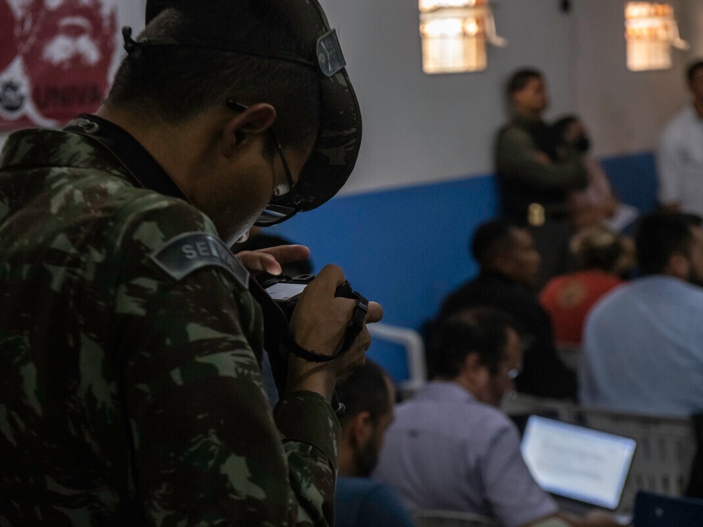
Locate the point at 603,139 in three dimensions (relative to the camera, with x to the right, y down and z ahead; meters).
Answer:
(1.86, -0.91, 13.69)

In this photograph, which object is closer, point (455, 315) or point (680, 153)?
point (455, 315)

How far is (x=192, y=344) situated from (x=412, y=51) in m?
8.56

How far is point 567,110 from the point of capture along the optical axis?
1250 centimetres

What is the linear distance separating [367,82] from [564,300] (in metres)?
1.68

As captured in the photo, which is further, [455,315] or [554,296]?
[554,296]

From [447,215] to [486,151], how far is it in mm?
740

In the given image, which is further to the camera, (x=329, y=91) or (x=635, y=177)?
(x=635, y=177)

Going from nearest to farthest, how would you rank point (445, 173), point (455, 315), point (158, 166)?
point (158, 166)
point (455, 315)
point (445, 173)

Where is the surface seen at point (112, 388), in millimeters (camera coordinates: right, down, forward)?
(-182, 95, 1412)

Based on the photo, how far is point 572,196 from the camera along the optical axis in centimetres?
1132

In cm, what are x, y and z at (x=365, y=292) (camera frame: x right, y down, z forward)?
(7, 14, 924)

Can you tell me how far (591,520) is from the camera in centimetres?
541

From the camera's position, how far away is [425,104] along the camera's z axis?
10071 mm

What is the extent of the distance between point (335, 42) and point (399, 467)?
3.42 metres

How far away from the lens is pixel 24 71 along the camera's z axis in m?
6.13

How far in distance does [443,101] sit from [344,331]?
8678mm

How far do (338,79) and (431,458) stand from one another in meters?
3.35

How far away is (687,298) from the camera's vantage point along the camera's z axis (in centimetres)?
641

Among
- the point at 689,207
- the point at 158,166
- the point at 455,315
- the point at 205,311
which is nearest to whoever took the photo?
the point at 205,311

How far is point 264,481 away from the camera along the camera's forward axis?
1.39 metres

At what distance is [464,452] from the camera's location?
5.02 metres

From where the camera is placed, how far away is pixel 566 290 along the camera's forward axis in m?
8.32
